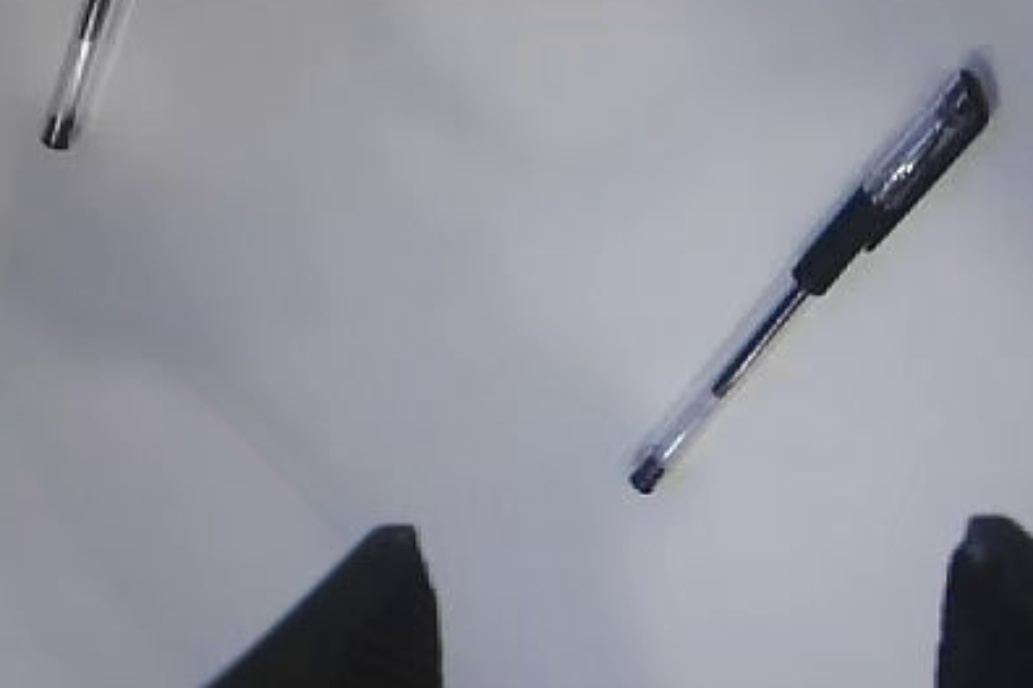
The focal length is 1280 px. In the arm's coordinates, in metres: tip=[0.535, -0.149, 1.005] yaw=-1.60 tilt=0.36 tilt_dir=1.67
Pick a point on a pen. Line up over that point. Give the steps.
Pen: pixel (914, 160)
Spot straight below the gripper: (979, 16)
Offset right in the image: about -0.011 m
Offset up in the image: about -0.033 m
Image right, in the arm's axes = (cos(yaw), sin(yaw)) = (cos(-1.60), sin(-1.60)) = (-0.029, -1.000)
Image up, in the arm's axes = (-sin(yaw), cos(yaw)) = (1.000, -0.029)
Move = offset right * image right + offset up * image up = -0.011 * (-0.029, -1.000) + (-0.033) * (1.000, -0.029) = (-0.033, 0.012) m
Target = tip + move = (0.535, -0.149) + (-0.033, 0.012) = (0.502, -0.137) m
Length of the move = sqrt((-0.033)^2 + 0.012^2) = 0.035 m
Lined up already (within 0.02 m)? 0.035 >= 0.02, so no
